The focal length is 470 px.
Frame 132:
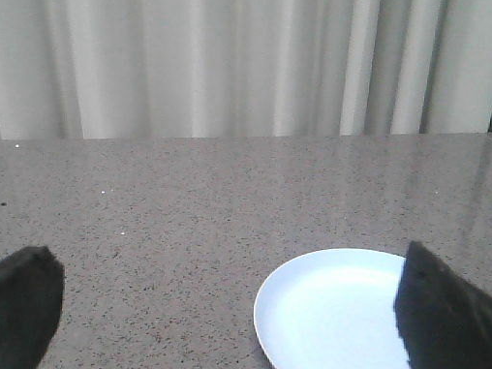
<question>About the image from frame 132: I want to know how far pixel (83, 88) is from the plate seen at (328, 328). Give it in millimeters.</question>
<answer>526</answer>
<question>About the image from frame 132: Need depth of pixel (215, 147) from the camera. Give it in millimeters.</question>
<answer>722</answer>
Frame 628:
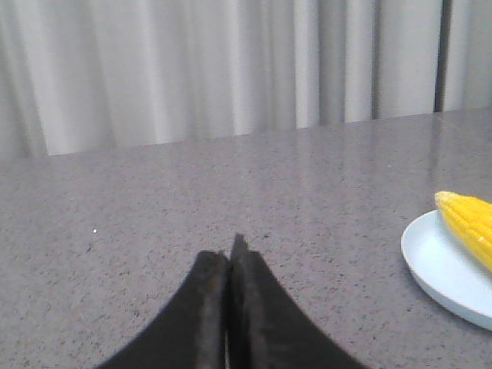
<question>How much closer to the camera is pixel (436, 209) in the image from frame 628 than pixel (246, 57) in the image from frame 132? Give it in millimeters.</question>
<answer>214</answer>
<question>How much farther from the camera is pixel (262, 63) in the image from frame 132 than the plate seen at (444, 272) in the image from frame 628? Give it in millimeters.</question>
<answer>320</answer>
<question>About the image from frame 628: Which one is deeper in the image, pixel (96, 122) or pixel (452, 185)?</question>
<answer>pixel (96, 122)</answer>
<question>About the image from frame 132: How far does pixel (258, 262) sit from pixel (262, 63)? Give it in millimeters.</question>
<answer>370</answer>
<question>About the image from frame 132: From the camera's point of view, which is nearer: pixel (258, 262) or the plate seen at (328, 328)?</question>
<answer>plate seen at (328, 328)</answer>
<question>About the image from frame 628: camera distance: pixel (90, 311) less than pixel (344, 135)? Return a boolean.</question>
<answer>true</answer>
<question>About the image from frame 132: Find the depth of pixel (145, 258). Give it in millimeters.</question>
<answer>470</answer>
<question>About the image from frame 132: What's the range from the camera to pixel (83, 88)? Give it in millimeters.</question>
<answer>720</answer>
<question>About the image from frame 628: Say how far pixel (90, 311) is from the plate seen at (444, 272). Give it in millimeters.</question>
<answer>298</answer>
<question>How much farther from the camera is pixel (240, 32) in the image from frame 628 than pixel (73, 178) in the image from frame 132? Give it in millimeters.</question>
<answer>99</answer>
